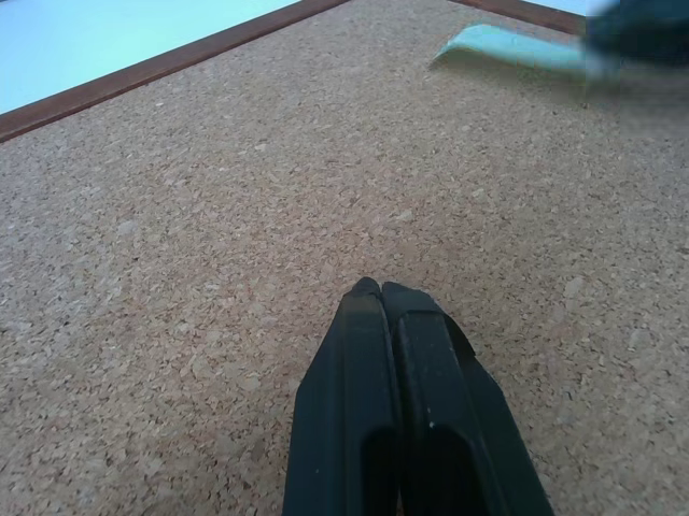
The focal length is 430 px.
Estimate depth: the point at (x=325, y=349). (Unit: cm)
approximately 8.0 centimetres
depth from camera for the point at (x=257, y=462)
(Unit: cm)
approximately 8.3 centimetres
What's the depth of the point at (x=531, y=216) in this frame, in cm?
approximately 12.3 centimetres
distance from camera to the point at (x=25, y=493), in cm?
approximately 8.1 centimetres
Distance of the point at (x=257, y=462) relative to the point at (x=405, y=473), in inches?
approximately 1.4 inches
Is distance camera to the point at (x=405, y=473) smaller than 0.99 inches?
nope
